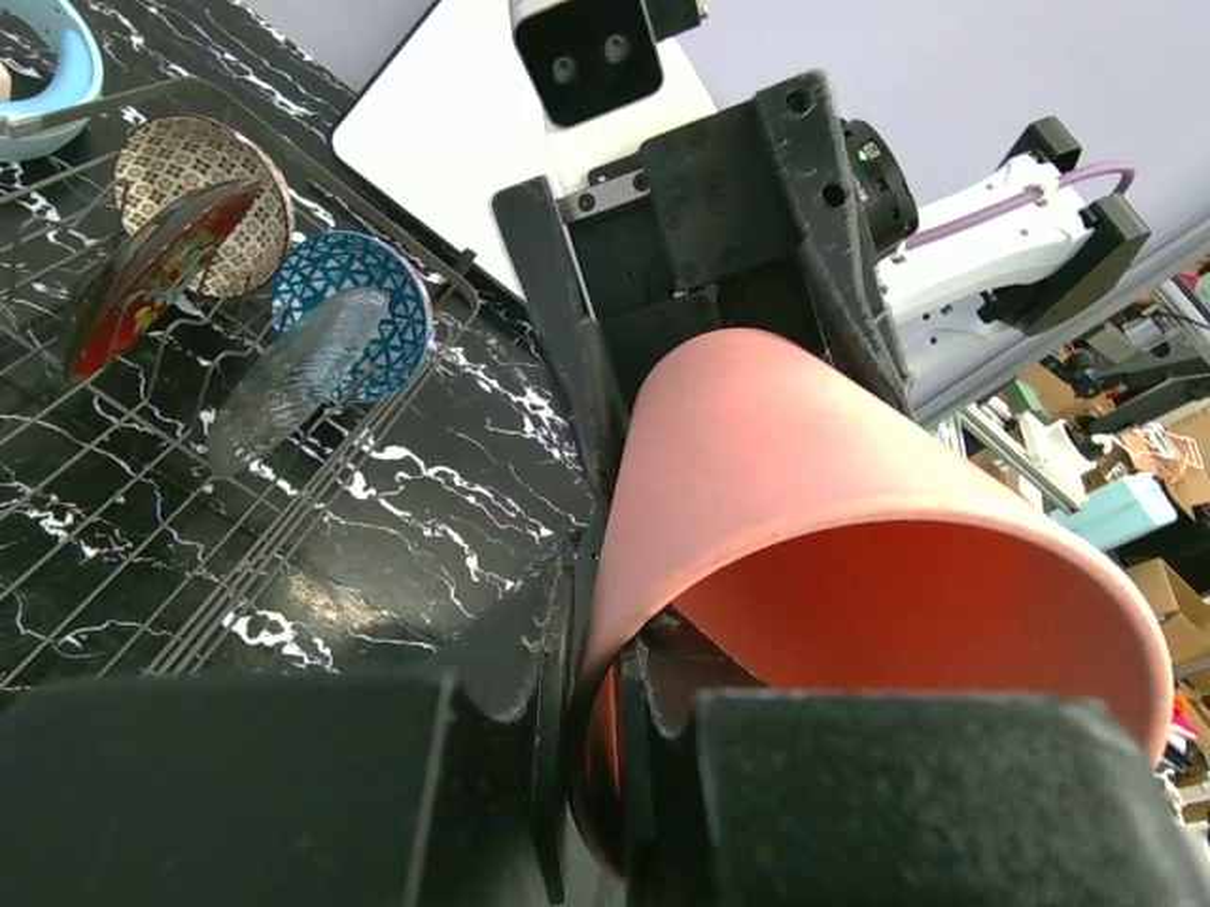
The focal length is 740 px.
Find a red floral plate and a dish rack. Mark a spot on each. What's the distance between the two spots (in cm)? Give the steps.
Red floral plate: at (123, 297), depth ≈ 37.6 cm
Dish rack: at (103, 435), depth ≈ 44.6 cm
Difference in the image plane ≈ 9.1 cm
Depth difference = 44.6 - 37.6 = 7.0 cm
Total distance = sqrt(difference in the image plane^2 + depth difference^2) = sqrt(9.1^2 + 7.0^2) = 11.5 cm
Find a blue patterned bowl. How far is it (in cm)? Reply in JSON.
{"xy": [337, 259], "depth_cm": 50.0}
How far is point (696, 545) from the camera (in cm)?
9.7
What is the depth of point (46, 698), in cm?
3.3
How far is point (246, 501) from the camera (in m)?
0.484
